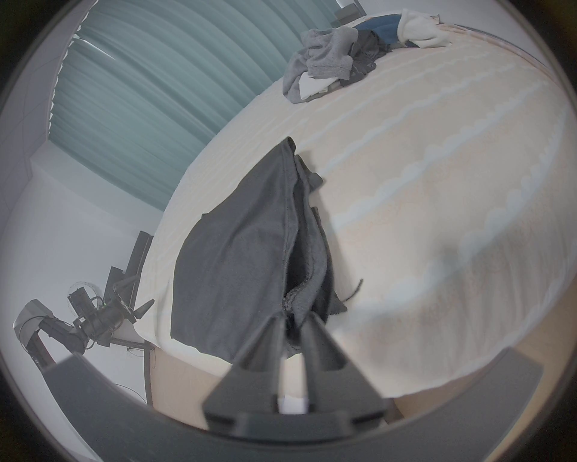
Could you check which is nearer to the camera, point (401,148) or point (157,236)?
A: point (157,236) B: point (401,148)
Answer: B
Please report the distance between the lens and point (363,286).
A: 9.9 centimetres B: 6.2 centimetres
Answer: A
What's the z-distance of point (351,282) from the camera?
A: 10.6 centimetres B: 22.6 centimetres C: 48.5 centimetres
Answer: A
